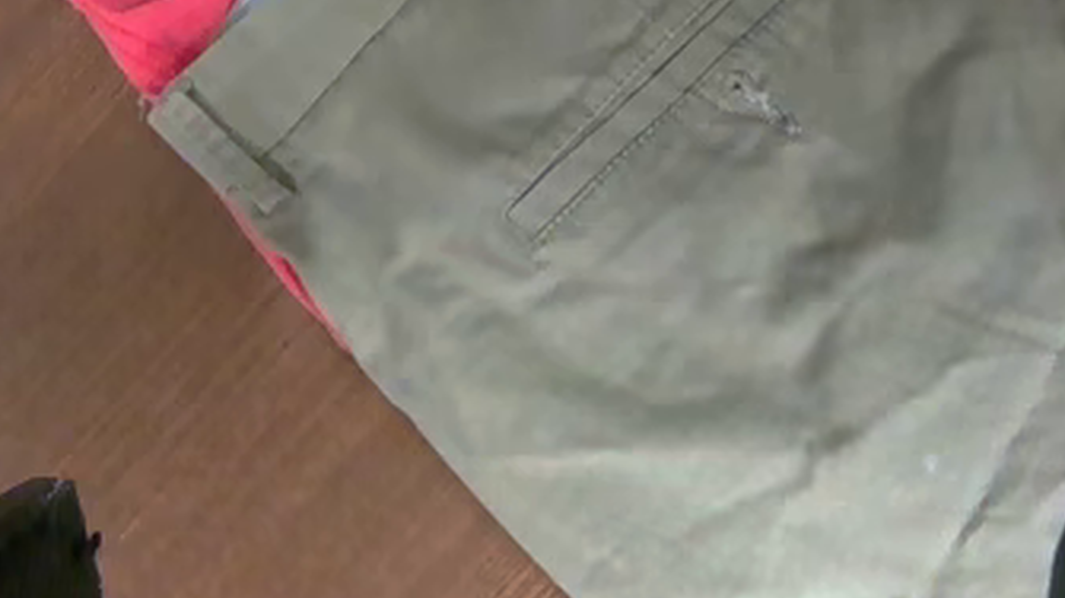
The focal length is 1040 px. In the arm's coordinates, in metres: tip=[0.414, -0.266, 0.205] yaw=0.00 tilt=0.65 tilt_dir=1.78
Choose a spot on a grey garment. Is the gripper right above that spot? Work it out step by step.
Grey garment: at (875, 176)
Spot straight below the gripper: (681, 437)
Gap right in the image ≈ 0.051 m
Gap up in the image ≈ 0.066 m
Image right, in the arm's axes = (cos(yaw), sin(yaw)) = (cos(0.00), sin(0.00)) = (1.000, 0.000)
Image up, in the arm's axes = (-sin(yaw), cos(yaw)) = (0.000, 1.000)
Move = gap right * image right + gap up * image up = 0.051 * (1.000, 0.000) + 0.066 * (0.000, 1.000) = (0.051, 0.066) m
Target = tip + move = (0.414, -0.266) + (0.051, 0.066) = (0.465, -0.200) m
Length of the move = sqrt(0.051^2 + 0.066^2) = 0.083 m
Lined up (within 0.02 m)? 0.083 >= 0.02, so no
